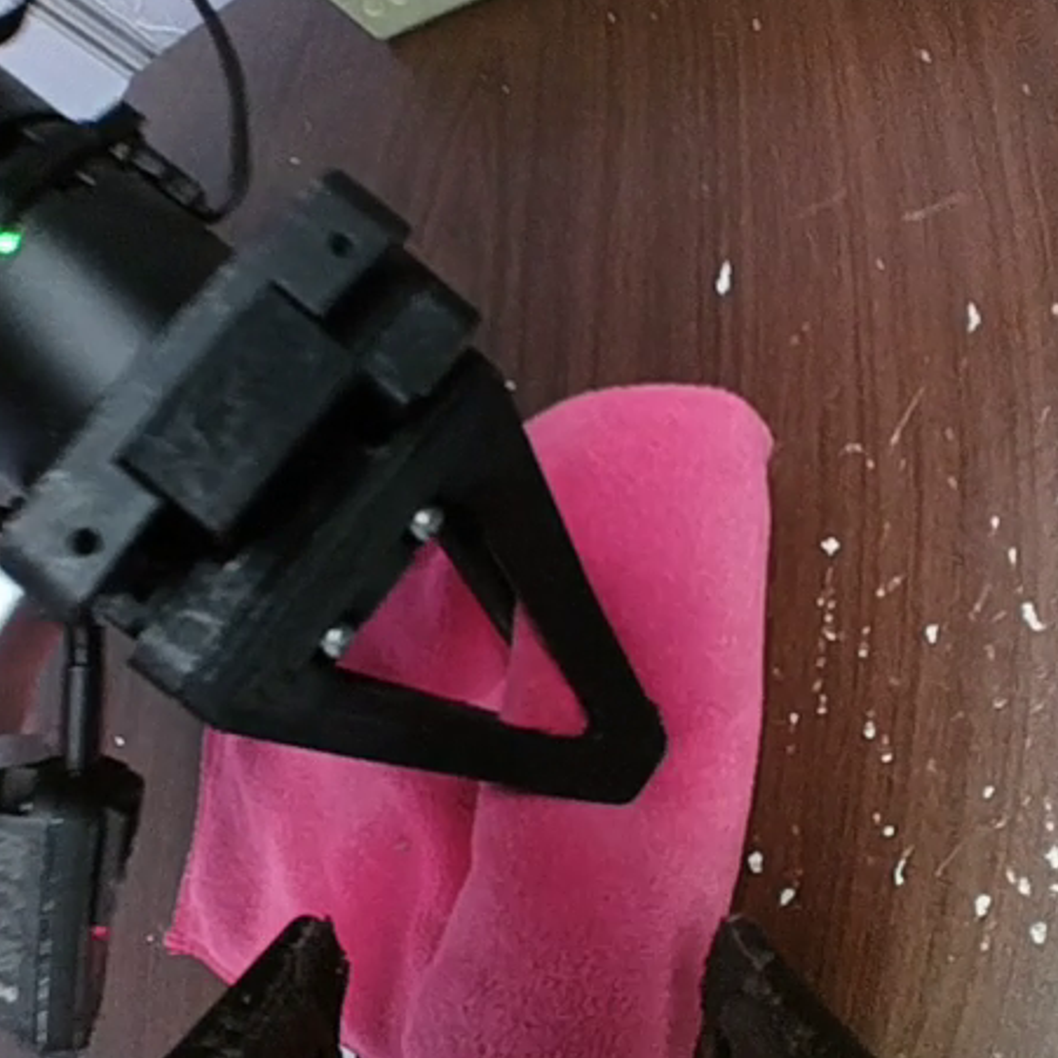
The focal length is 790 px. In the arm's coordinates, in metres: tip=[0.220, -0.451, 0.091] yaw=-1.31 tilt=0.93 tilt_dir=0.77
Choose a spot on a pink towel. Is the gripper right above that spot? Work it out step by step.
Pink towel: at (524, 937)
Spot straight below the gripper: (670, 919)
Error right in the image ~ -0.025 m
Error up in the image ~ -0.004 m
Image right, in the arm's axes = (cos(yaw), sin(yaw)) = (cos(-1.31), sin(-1.31)) = (0.258, -0.966)
Image up, in the arm's axes = (-sin(yaw), cos(yaw)) = (0.966, 0.258)
Move = error right * image right + error up * image up = -0.025 * (0.258, -0.966) + (-0.004) * (0.966, 0.258) = (-0.010, 0.023) m
New position = tip + move = (0.220, -0.451) + (-0.010, 0.023) = (0.210, -0.428) m
Distance to move = sqrt((-0.010)**2 + 0.023**2) = 0.025 m
Lined up (within 0.02 m)? 0.025 >= 0.02, so no
